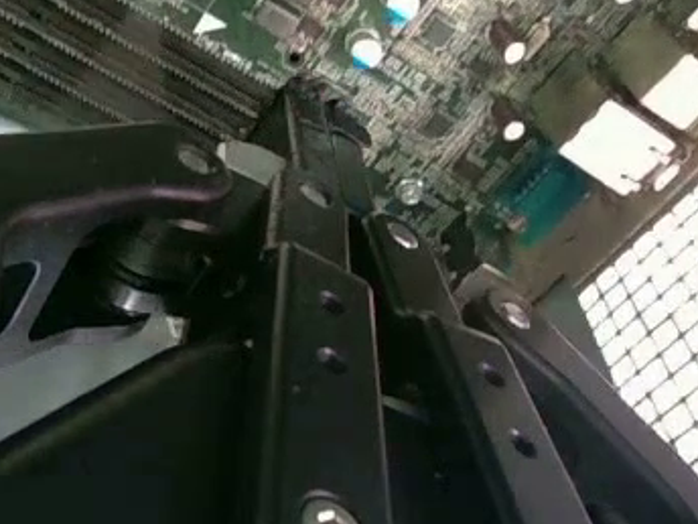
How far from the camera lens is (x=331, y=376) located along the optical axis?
0.082 m

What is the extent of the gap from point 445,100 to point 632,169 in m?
0.049

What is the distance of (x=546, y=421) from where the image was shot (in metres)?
0.109

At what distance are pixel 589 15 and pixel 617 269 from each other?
0.063 metres

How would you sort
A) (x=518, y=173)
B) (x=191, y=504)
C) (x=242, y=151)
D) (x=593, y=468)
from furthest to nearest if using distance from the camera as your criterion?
1. (x=518, y=173)
2. (x=242, y=151)
3. (x=593, y=468)
4. (x=191, y=504)

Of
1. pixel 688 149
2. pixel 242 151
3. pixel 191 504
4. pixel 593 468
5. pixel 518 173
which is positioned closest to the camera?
pixel 191 504

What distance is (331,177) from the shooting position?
0.130 metres

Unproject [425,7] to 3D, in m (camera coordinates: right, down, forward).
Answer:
(0.019, -0.063, 0.198)

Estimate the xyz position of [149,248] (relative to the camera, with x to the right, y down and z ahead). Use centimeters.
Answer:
(-2.6, -0.2, 10.4)

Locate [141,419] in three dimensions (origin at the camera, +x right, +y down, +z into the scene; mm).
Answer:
(-19, 14, 74)

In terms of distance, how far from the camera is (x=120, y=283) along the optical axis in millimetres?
106

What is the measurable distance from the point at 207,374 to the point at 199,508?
17 mm

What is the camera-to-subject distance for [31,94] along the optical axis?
8.06 inches

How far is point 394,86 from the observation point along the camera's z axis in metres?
0.211

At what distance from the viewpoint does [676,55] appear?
18.4 centimetres

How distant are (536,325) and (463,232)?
0.367 feet

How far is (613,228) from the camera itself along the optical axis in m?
0.206

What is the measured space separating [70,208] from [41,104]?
0.442ft

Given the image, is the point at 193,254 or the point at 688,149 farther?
the point at 688,149

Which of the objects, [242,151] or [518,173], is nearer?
[242,151]

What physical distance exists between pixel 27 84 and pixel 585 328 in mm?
154

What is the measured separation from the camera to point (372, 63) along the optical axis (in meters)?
0.198

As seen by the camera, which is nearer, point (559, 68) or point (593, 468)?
point (593, 468)
